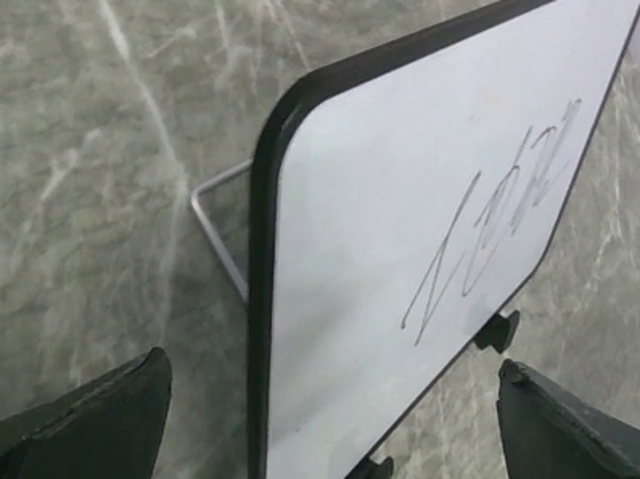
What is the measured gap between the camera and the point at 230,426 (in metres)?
0.28

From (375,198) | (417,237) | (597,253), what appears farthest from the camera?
(597,253)

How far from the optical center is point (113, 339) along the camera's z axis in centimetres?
26.0

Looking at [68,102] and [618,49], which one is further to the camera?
[618,49]

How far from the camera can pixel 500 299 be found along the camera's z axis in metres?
0.39

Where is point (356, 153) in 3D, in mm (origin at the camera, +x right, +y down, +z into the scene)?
(10, -22, 165)

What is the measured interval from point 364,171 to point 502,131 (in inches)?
3.95

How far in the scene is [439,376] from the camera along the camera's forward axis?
1.137ft

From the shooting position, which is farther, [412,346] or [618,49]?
[618,49]

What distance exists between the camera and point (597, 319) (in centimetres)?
53.3

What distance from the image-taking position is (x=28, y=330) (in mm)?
241

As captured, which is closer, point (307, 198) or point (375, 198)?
point (307, 198)

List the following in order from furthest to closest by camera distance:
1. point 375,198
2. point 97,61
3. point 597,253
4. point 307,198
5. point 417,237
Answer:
point 597,253 → point 97,61 → point 417,237 → point 375,198 → point 307,198

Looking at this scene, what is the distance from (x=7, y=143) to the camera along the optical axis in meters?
0.25

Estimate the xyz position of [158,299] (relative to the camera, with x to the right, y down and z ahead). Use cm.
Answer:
(-7.0, 2.7, 27.7)

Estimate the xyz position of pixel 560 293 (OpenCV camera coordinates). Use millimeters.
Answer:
(196, 44, 500)

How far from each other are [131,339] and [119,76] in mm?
118

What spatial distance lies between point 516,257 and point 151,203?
0.21 metres

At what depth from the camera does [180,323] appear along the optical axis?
11.09 inches

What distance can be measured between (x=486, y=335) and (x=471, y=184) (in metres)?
0.17

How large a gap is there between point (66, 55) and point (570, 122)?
245mm

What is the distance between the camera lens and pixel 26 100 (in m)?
0.26

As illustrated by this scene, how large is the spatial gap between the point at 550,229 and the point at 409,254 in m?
0.22
